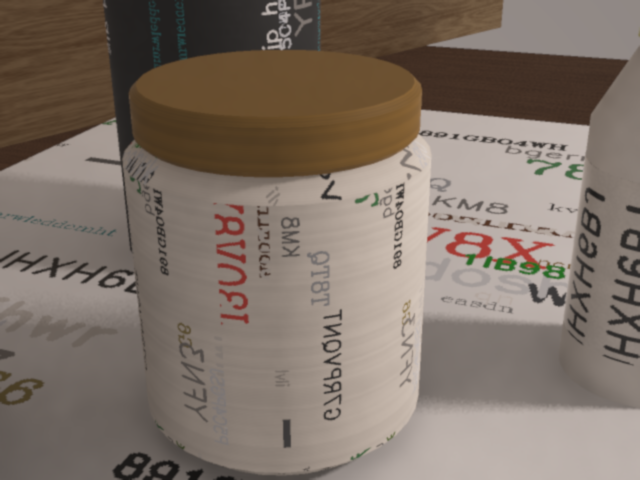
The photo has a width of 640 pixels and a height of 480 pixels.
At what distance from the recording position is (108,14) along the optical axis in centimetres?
32.4

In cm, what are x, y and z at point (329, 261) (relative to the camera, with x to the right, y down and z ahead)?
(0.2, 0.5, 20.5)

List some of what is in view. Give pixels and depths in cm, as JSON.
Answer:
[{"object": "jar", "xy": [279, 254], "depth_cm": 20.1}]

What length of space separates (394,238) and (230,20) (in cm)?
13.1

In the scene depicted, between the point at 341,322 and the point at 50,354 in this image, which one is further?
the point at 50,354

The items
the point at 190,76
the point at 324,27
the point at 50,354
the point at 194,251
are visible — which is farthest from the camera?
the point at 324,27

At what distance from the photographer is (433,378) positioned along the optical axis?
28.1 cm

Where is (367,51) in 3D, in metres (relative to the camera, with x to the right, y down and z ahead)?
(0.245, -0.973, 4.306)

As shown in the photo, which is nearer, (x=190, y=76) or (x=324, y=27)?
(x=190, y=76)

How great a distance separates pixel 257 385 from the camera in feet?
0.712

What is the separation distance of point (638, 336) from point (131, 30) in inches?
8.21

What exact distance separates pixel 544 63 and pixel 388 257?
4259mm

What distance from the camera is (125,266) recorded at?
359mm

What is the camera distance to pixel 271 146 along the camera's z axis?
19.3cm

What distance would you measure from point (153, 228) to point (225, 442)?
62 mm

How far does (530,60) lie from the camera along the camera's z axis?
4.289 metres

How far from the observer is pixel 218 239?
0.202 meters

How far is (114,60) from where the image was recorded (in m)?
0.330
